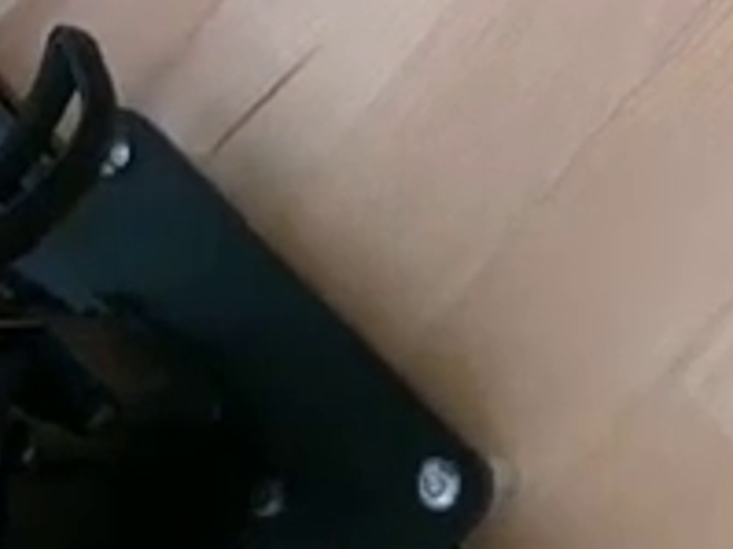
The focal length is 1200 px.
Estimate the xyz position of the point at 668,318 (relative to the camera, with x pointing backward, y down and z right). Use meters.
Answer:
(-0.245, 0.009, 0.063)

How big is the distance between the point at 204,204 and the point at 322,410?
52 millimetres

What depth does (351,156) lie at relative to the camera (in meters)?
0.285

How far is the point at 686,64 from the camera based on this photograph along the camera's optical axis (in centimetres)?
24.9

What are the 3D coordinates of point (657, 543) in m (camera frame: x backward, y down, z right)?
(-0.240, 0.056, 0.059)

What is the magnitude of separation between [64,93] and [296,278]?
0.071 meters

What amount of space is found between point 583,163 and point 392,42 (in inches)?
2.16

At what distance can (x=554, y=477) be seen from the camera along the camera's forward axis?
25.3 centimetres

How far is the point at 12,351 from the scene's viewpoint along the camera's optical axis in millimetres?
185

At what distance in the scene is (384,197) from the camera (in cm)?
27.9

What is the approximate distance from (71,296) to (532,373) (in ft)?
0.330

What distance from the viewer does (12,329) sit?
18.7 cm

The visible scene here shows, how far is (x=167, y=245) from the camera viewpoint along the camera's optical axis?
275mm

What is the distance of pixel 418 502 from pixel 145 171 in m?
0.095

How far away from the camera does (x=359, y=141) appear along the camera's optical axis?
11.19 inches

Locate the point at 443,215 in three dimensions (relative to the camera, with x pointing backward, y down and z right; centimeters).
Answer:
(-27.2, -1.3, 1.8)

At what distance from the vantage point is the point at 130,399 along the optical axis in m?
0.223

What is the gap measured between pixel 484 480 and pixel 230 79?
12.1cm
